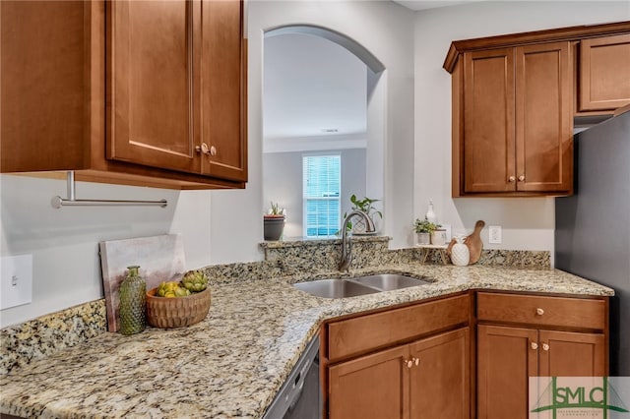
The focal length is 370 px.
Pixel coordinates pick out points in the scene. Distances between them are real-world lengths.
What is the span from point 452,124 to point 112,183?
2.15 meters

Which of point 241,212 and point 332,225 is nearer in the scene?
point 241,212

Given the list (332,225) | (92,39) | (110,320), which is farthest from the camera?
(332,225)

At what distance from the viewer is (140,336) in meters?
1.12

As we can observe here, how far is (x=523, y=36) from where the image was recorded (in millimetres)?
2131

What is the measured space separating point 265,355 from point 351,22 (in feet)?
7.03

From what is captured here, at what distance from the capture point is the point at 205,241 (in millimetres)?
1766

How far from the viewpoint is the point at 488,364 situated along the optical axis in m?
1.92

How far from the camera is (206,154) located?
1.14 metres

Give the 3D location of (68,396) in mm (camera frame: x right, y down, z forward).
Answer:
(-512, 390, 766)

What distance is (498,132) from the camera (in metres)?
2.20

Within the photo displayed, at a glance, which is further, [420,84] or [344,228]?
[420,84]

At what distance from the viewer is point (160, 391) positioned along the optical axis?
2.57ft

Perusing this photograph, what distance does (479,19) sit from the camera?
257 centimetres

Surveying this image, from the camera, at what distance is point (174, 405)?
2.39 feet

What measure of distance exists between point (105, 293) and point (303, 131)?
5.91 metres

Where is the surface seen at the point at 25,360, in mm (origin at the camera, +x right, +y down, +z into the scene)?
(-718, 374, 913)

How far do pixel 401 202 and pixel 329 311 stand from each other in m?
1.35

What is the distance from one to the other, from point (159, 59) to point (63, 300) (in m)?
0.72

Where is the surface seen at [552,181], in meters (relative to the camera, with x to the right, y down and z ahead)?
(1.35, -0.16, 2.10)

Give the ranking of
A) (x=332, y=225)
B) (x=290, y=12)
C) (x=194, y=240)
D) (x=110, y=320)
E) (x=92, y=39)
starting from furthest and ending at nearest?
(x=332, y=225)
(x=290, y=12)
(x=194, y=240)
(x=110, y=320)
(x=92, y=39)

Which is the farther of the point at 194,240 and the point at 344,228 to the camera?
the point at 344,228

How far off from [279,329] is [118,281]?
1.80 ft
